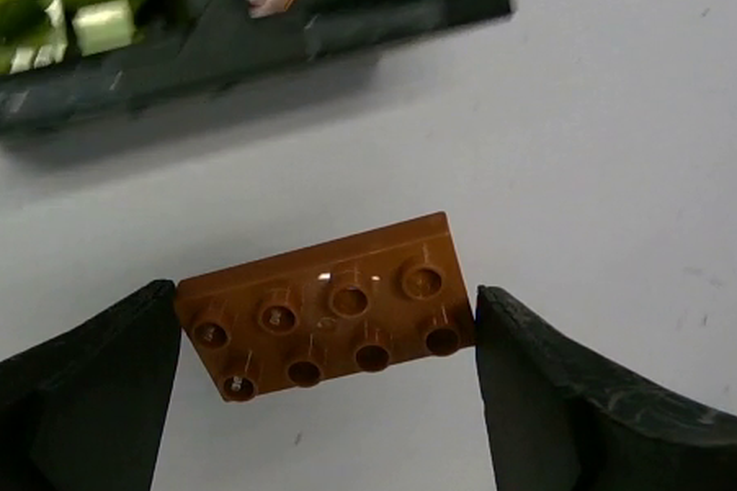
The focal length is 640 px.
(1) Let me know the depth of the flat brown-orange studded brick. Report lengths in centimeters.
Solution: around 14.3 cm
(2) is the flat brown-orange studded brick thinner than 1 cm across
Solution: no
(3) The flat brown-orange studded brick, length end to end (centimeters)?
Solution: around 6.2 cm
